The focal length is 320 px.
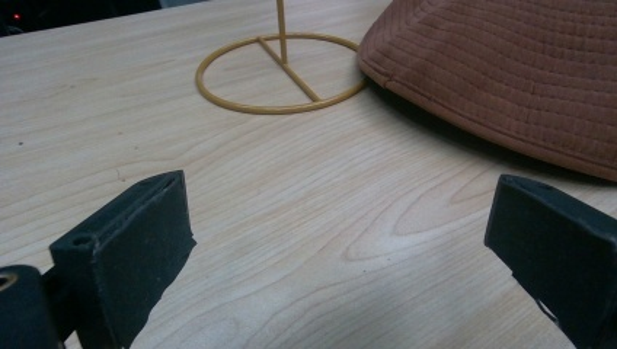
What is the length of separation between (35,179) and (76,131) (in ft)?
0.17

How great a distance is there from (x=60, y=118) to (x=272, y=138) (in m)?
0.18

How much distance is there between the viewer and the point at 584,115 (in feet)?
0.56

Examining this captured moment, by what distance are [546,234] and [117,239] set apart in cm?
9.4

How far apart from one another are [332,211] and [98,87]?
25.5cm

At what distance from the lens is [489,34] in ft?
0.63

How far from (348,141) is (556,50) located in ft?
0.42

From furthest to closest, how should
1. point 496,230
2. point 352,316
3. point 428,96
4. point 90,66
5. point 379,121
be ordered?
point 90,66 > point 379,121 > point 428,96 > point 352,316 > point 496,230

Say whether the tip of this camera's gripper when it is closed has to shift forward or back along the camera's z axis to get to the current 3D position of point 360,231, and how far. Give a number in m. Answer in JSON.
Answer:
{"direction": "forward", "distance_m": 0.042}

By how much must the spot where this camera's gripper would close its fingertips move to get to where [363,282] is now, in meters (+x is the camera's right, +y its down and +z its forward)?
(0.014, 0.039, 0.022)

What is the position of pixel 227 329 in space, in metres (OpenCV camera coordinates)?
(-0.032, 0.061, 0.123)

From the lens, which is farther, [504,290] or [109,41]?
[109,41]

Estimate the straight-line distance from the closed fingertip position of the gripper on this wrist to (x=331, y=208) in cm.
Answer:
5.5

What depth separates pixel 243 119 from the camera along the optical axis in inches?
9.20

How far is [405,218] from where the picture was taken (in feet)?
0.53

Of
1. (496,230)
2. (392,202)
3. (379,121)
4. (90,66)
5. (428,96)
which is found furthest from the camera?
(90,66)

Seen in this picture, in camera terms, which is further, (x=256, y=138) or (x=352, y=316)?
(x=256, y=138)

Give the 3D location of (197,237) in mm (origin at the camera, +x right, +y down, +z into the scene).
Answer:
(-55, 31, 157)

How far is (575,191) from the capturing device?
0.555ft

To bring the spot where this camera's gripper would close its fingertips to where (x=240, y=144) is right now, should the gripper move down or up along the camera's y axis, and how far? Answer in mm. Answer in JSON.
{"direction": "up", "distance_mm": 28}

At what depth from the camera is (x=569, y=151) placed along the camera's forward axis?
0.560ft

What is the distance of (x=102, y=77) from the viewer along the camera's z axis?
299mm

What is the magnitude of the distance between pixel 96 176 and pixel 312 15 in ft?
1.07

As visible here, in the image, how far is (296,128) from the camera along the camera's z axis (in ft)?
0.73

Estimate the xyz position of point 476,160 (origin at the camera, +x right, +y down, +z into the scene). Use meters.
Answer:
(0.101, -0.009, 0.190)

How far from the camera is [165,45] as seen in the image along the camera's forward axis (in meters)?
0.35

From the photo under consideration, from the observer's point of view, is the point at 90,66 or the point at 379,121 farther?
the point at 90,66
